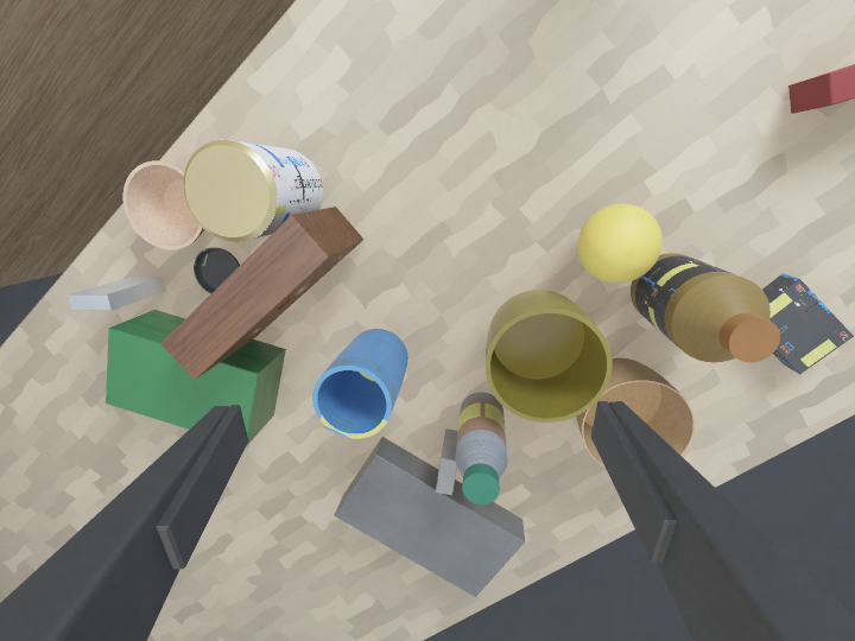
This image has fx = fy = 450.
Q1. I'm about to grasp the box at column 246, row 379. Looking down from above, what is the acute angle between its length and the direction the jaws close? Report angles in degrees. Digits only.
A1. 16

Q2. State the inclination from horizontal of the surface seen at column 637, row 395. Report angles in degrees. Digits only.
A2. 0

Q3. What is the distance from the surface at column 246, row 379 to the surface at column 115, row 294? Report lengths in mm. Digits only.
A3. 142

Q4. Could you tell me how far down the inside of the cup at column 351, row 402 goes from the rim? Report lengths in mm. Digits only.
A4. 101

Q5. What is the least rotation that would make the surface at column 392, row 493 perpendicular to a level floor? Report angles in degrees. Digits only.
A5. 90

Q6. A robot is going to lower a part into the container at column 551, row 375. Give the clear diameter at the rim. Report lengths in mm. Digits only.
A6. 96

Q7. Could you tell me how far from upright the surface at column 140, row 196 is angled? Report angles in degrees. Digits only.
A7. 20

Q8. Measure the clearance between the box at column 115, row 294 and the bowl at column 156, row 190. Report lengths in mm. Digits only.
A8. 46

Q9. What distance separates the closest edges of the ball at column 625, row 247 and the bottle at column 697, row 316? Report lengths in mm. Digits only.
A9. 8

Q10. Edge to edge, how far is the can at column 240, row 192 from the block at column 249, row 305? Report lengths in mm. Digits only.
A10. 6

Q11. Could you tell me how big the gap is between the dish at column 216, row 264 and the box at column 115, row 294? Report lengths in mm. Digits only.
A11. 42

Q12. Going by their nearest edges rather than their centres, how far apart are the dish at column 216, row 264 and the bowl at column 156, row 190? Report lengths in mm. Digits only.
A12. 15

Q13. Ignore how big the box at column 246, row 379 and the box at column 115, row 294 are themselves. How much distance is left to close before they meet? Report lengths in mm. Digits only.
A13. 20

